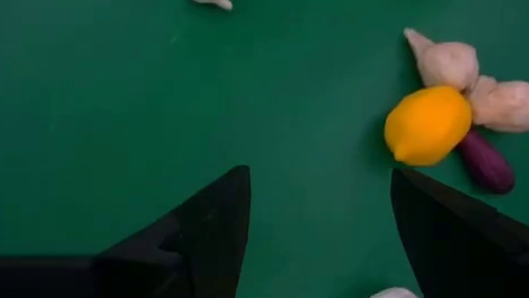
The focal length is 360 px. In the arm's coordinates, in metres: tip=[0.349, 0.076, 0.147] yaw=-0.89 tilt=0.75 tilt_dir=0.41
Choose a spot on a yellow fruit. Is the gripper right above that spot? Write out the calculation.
Yellow fruit: at (427, 124)
Going straight down, the gripper lands at: (256, 227)
Offset right in the image ≈ 0.103 m
Offset up in the image ≈ 0.062 m
Image right, in the arm's axes = (cos(yaw), sin(yaw)) = (cos(-0.89), sin(-0.89)) = (0.629, -0.777)
Image up, in the arm's axes = (-sin(yaw), cos(yaw)) = (0.777, 0.629)
Move = offset right × image right + offset up × image up = 0.103 × (0.629, -0.777) + 0.062 × (0.777, 0.629) = (0.113, -0.041) m
Target = tip + move = (0.349, 0.076) + (0.113, -0.041) = (0.462, 0.035) m
Length of the move = √(0.113² + (-0.041)²) = 0.120 m
Lined up (within 0.02 m)? 0.120 ≥ 0.02, so no
